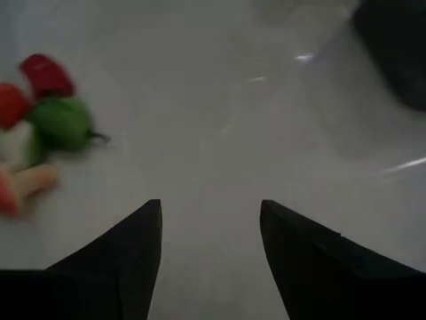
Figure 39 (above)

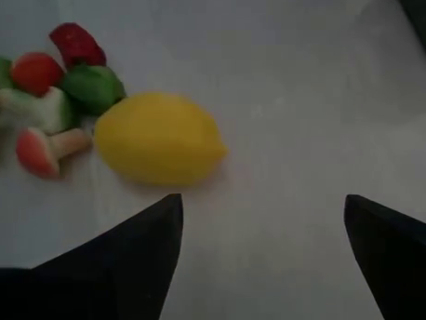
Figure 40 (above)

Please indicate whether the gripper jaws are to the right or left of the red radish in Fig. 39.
Right.

